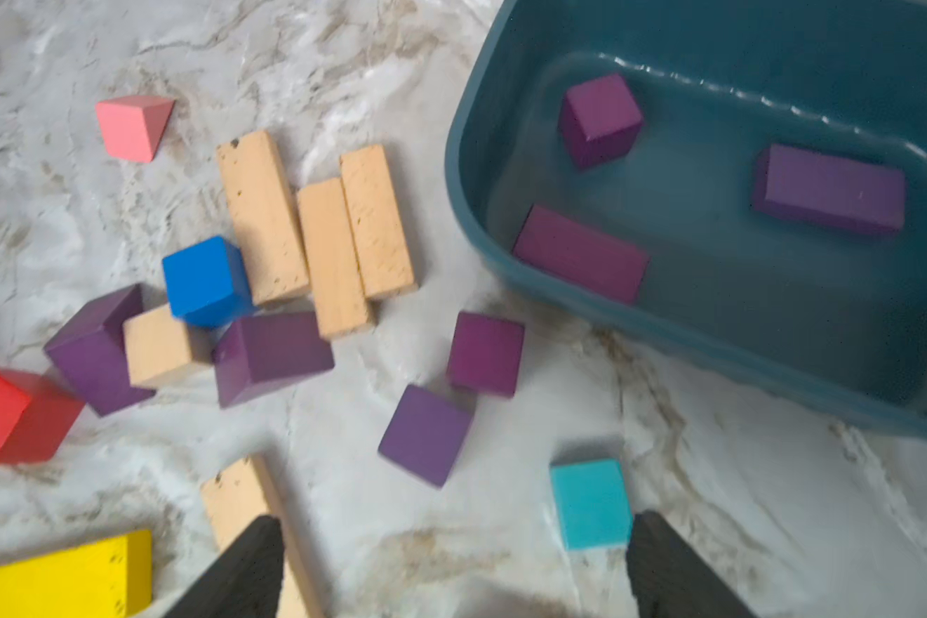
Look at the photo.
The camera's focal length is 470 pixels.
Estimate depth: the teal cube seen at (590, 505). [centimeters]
It's about 19.3 centimeters away.
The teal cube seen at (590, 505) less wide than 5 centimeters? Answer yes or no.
Yes.
